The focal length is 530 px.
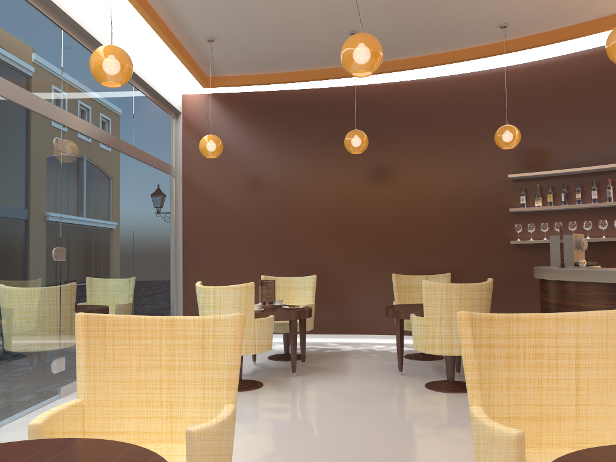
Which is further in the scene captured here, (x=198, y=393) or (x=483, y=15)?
(x=483, y=15)

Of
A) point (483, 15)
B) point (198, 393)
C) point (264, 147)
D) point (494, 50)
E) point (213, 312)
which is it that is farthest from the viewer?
point (264, 147)

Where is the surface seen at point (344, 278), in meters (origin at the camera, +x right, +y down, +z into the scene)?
(0.54, 0.71, 7.88)

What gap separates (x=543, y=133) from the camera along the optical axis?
7003 millimetres

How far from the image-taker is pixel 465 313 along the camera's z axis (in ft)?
6.65

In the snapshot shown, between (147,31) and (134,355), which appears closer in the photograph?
(134,355)

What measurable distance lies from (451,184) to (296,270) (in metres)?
2.57

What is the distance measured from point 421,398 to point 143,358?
9.88 feet

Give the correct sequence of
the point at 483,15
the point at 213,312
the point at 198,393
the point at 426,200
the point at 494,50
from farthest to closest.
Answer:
the point at 426,200
the point at 494,50
the point at 483,15
the point at 213,312
the point at 198,393

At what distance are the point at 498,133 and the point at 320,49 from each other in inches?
101

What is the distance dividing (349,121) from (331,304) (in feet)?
8.98

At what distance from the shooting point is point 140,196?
22.2 feet

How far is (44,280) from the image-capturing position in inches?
181

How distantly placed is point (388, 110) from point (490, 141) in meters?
1.51

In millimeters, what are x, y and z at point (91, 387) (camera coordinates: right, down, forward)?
(-883, 637, 2177)

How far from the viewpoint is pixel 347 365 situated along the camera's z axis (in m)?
6.08

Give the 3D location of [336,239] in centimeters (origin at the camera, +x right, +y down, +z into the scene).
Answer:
(42, 13, 792)

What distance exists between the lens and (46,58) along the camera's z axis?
15.4 feet

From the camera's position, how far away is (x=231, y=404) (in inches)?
80.0

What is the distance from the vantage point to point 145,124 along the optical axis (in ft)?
22.9

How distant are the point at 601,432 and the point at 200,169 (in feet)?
22.9

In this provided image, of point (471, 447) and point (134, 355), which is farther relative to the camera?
point (471, 447)

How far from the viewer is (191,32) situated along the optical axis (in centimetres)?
651
